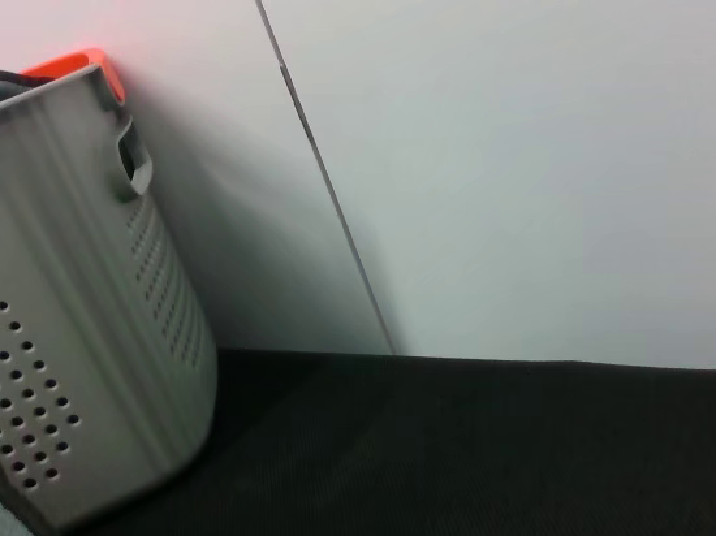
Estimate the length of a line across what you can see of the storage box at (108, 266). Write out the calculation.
Real span ≈ 22.5 cm
Opposite edges: (108, 81), (108, 508)
Span in the image = 508 − 81 = 427 px
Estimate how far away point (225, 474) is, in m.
0.46
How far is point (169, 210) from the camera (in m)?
0.56
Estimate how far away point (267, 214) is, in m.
0.53
